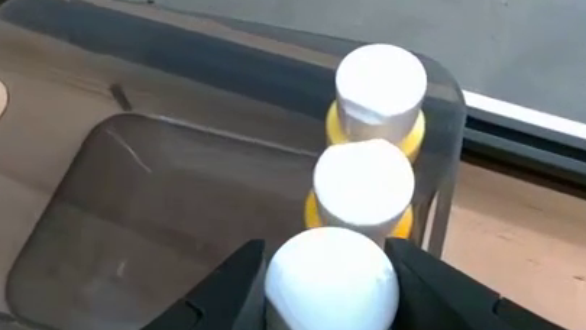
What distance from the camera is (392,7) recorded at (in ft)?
4.638

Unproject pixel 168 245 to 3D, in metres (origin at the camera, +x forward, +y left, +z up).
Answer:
(0.230, 0.062, -0.040)

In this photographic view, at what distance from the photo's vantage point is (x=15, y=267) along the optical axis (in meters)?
0.230

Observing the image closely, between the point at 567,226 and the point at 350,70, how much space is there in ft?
0.484

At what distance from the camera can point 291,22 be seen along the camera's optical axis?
1414mm

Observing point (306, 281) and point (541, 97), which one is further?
point (541, 97)

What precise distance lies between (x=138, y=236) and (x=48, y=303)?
51 mm

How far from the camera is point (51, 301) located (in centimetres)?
22.1

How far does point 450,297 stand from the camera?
7.4cm

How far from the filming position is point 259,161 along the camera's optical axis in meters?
0.248

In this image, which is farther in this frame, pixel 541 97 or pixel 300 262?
pixel 541 97

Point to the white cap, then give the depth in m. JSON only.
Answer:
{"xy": [329, 294], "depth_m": 0.088}

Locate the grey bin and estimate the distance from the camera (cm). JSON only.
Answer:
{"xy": [77, 206], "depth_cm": 24.4}

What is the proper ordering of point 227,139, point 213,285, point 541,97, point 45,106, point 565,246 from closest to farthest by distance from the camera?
1. point 213,285
2. point 565,246
3. point 227,139
4. point 45,106
5. point 541,97

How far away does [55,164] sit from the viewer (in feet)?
0.842

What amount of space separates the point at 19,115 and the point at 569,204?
30.2cm

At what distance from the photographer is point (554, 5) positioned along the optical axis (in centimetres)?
138.0

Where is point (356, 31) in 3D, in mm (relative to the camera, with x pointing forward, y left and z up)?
(1381, -185, 391)

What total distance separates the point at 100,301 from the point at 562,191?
227 mm
